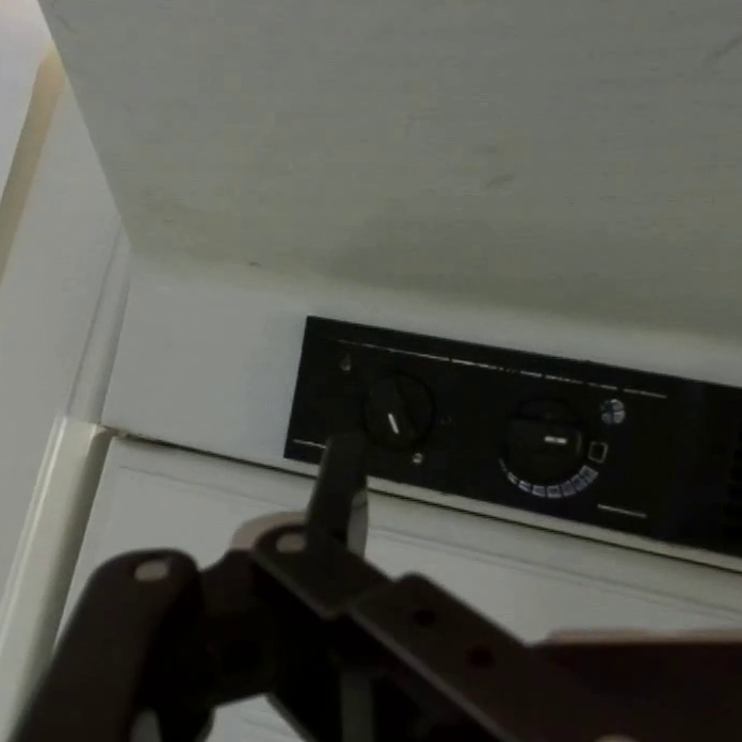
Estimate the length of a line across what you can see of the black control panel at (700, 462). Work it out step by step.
Actual size: about 5.0 cm
Edge pixels: (687, 547), (714, 384)
Size in the image = sqrt((714 - 687)^2 + (547 - 384)^2) = 165 px
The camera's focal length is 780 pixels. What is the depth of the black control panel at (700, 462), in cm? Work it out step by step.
Distance = focal length * actual size / size in the image = 780 * 5.0 / 165 = 23.6 cm
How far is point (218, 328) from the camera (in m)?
0.285
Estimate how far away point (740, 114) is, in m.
0.163
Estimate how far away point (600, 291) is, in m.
0.230
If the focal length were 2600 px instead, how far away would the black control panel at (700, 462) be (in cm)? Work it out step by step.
Distance = focal length * actual size / size in the image = 2600 * 5.0 / 165 = 78.8 cm
